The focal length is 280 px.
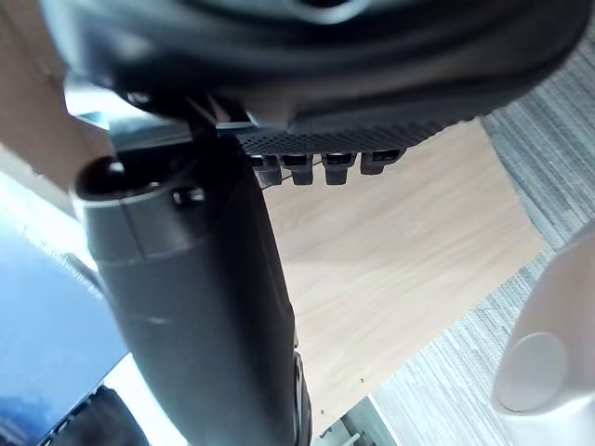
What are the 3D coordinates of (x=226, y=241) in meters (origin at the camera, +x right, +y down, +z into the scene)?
(-0.014, 0.003, 0.049)

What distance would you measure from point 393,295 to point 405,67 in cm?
55.8

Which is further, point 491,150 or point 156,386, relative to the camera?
point 491,150

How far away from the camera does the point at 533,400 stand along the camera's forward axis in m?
0.156

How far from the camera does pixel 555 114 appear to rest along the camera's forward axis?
602 millimetres

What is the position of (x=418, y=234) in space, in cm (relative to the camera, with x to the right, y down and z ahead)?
(24.3, 1.7, 58.9)

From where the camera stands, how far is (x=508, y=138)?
70.8cm

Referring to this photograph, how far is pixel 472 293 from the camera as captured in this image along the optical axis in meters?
0.606

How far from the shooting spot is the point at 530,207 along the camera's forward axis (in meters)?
0.739

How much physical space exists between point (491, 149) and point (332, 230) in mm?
480

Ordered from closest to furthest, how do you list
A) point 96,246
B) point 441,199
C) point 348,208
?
point 96,246 < point 348,208 < point 441,199

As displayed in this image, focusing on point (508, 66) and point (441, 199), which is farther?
point (441, 199)

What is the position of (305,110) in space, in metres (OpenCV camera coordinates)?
(0.000, -0.020, 0.047)

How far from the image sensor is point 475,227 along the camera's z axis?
63.6 centimetres

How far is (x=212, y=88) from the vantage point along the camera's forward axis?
0.044 metres

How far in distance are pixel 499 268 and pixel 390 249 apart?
0.288m

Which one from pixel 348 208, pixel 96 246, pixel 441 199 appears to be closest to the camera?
pixel 96 246

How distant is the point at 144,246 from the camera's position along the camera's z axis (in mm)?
42

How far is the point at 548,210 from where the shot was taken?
2.318 ft

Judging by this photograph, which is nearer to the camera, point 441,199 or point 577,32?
point 577,32

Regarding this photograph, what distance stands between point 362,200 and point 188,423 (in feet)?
1.747

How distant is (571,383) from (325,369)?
1.305ft

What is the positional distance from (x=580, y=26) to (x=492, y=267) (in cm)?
70.2
